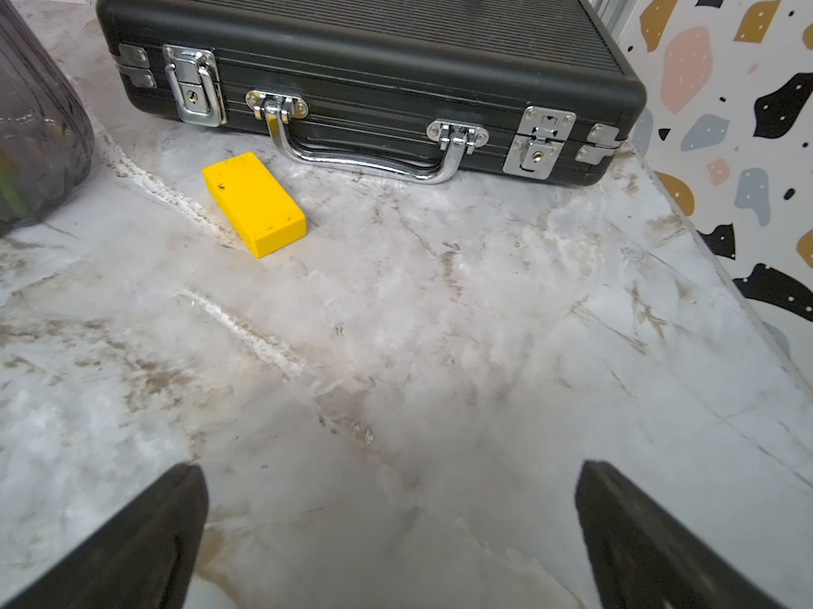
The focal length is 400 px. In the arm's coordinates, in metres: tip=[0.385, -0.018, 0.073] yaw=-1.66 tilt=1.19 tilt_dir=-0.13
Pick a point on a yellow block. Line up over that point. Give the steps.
Yellow block: pixel (267, 216)
Going straight down, the gripper lands at: (378, 530)
Gap right in the picture ≈ -0.063 m
Gap up in the picture ≈ 0.121 m
Picture right, in the arm's axes = (cos(yaw), sin(yaw)) = (cos(-1.66), sin(-1.66)) = (-0.089, -0.996)
Picture up, in the arm's axes = (-sin(yaw), cos(yaw)) = (0.996, -0.089)
Move = gap right × picture right + gap up × picture up = -0.063 × (-0.089, -0.996) + 0.121 × (0.996, -0.089) = (0.126, 0.052) m
Target = tip + move = (0.385, -0.018) + (0.126, 0.052) = (0.511, 0.034) m
Distance to move = √(0.126² + 0.052²) = 0.136 m
Lined up before moving (within 0.02 m)? 0.136 ≥ 0.02, so no
